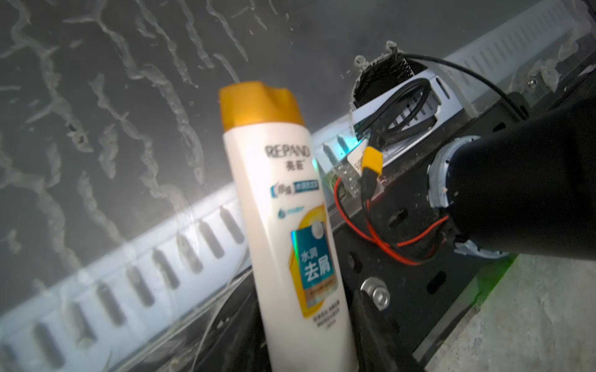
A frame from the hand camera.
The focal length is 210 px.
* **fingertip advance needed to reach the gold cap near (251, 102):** 1.7cm
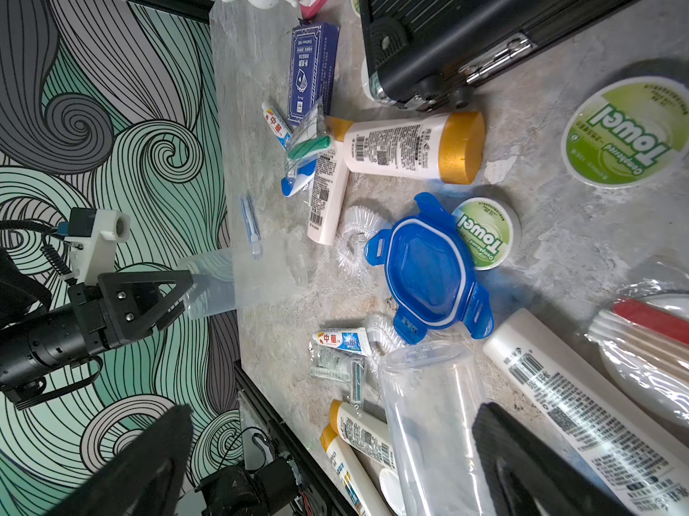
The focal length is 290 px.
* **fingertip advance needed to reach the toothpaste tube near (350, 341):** 18.2cm
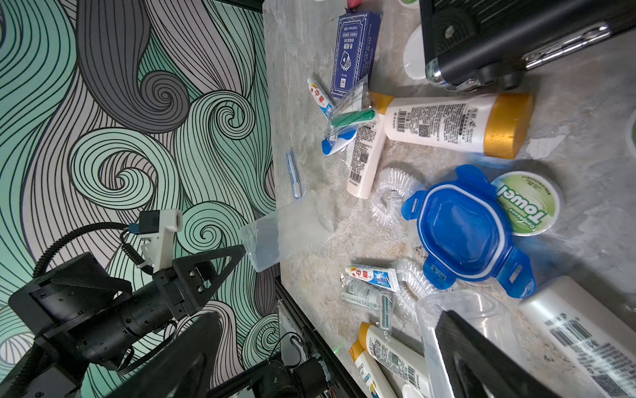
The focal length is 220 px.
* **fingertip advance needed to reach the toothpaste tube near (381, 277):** 15.8cm
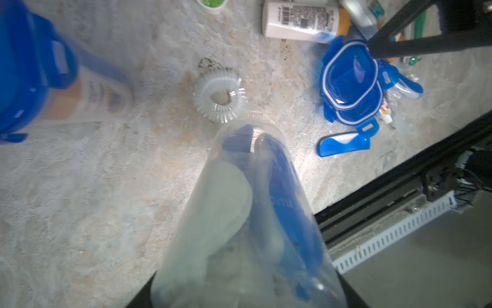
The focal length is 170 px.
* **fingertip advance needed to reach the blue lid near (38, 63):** 4.1cm
